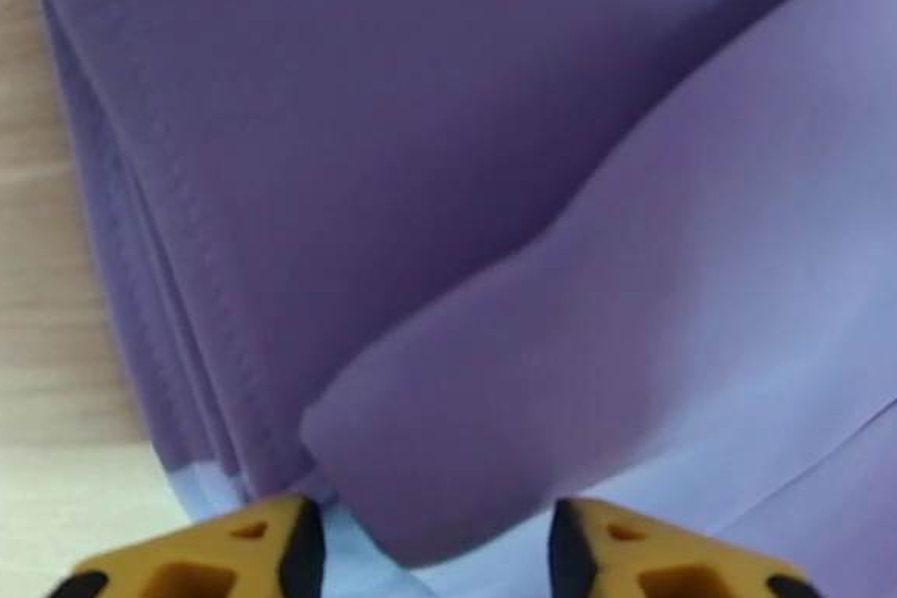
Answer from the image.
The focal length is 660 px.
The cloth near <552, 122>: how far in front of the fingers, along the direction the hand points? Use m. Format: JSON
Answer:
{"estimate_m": 0.036}
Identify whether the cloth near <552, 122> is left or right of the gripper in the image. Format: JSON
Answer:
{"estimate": "right"}
